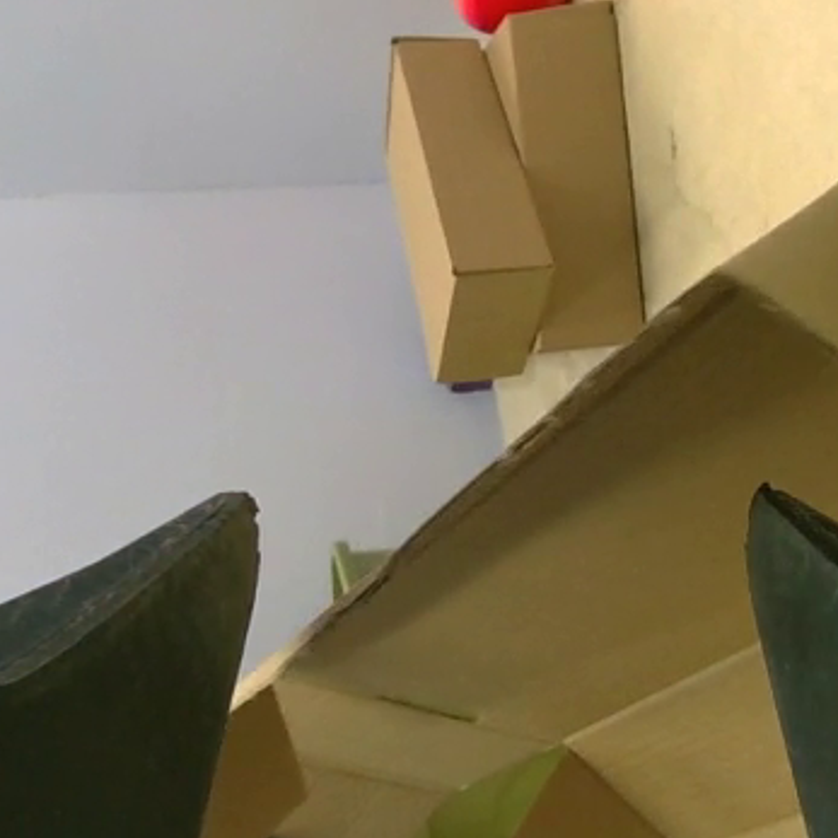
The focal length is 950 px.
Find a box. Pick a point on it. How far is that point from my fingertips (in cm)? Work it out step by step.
Where the fingertips would meet: pixel (498, 511), depth ≈ 14.9 cm
Box: pixel (479, 259), depth ≈ 45.5 cm
Ahead = object depth - fingertip depth = 45.5 - 14.9 = 30.6 cm
Right of the fingertips ≈ -1.2 cm
Down from the fingertips ≈ -8.3 cm
Straight-line distance = sqrt(ahead^2 + right^2 + down^2) = sqrt(30.6^2 + (-1.2)^2 + (-8.3)^2) = 31.7 cm
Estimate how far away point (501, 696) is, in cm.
24.1
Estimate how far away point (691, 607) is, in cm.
20.9
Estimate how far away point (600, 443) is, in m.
0.17
